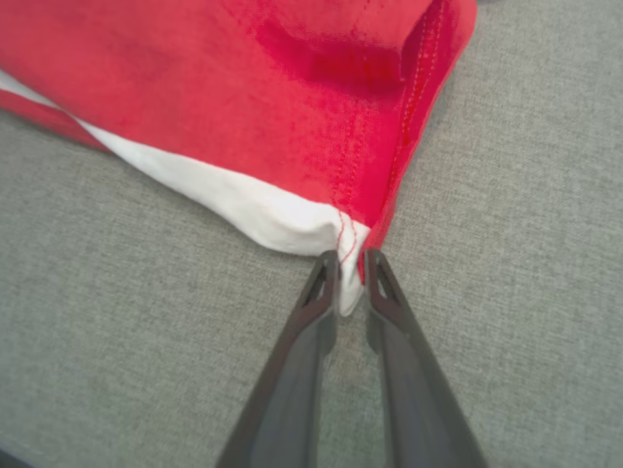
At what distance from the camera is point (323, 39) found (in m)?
0.111

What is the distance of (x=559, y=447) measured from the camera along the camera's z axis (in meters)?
0.092

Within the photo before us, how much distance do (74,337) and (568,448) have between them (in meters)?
0.171

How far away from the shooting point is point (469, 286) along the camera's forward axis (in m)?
0.106

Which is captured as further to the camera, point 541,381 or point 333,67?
point 333,67

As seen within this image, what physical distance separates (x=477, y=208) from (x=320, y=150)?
2.44 inches

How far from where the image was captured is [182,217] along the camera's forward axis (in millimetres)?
124

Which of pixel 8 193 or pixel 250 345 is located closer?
pixel 250 345

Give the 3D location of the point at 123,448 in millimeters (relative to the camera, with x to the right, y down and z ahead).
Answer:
(-63, 72, 111)

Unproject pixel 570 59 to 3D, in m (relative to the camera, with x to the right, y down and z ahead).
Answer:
(0.118, -0.080, 0.133)

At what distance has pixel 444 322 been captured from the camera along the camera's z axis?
0.104 meters

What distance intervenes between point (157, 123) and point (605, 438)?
0.184 metres

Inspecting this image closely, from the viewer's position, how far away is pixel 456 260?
109 millimetres

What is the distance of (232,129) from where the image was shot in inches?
4.66

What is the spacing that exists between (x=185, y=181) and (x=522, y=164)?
12.7 centimetres

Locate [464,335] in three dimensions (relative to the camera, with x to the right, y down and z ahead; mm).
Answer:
(51, 34, 103)

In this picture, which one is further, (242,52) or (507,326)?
(242,52)

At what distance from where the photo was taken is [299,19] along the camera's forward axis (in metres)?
0.113

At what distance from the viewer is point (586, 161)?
0.115 m

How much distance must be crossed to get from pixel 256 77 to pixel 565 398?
0.510 feet

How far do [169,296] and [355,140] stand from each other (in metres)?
0.088
